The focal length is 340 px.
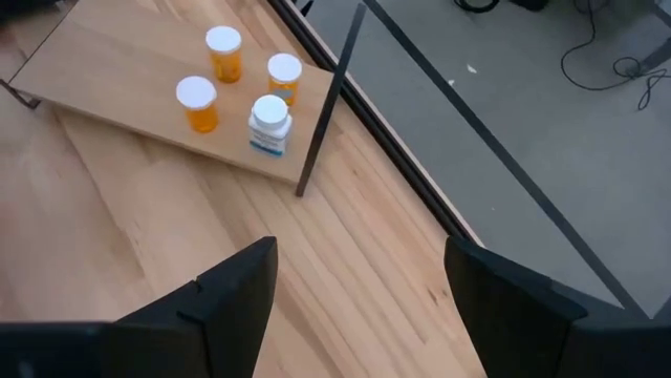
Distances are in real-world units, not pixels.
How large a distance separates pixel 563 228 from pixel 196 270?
1.736 m

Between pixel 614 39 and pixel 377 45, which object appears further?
pixel 614 39

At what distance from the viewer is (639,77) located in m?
2.108

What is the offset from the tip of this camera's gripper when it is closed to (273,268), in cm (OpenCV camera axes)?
(-2.8, 0.5, -0.8)

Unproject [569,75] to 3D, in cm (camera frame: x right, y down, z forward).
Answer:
(141.2, -68.2, 200.3)

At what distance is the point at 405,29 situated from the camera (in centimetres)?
188.3

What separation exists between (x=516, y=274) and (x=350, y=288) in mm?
411

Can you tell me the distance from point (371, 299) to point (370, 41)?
1.639 m

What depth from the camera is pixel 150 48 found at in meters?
0.496

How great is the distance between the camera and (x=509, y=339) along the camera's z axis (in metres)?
0.075

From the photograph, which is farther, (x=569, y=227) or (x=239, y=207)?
(x=569, y=227)

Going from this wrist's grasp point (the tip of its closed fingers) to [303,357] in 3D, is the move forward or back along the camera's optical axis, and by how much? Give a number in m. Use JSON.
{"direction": "forward", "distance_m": 0.319}

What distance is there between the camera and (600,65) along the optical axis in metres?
2.080

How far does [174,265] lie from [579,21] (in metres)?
2.793

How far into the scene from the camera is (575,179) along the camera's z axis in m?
1.734

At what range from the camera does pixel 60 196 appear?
0.441 meters

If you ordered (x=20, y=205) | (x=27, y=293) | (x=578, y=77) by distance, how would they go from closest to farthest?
(x=27, y=293) → (x=20, y=205) → (x=578, y=77)

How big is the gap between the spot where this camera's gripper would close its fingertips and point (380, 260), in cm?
39.7

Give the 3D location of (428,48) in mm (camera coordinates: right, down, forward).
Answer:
(528, -775, 1863)

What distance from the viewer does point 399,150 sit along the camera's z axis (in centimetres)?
55.4

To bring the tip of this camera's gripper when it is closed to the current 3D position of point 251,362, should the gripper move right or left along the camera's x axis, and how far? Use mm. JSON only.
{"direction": "left", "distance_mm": 30}

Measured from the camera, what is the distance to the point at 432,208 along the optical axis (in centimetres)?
53.4

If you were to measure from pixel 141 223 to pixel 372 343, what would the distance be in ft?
1.134

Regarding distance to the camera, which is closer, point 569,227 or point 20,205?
point 20,205

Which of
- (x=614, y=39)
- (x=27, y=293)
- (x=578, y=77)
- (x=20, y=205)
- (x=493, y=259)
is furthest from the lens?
(x=614, y=39)

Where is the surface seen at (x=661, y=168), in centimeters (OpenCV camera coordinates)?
(182.1, -11.9, 186.9)

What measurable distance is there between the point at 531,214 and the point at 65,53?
1.764 metres
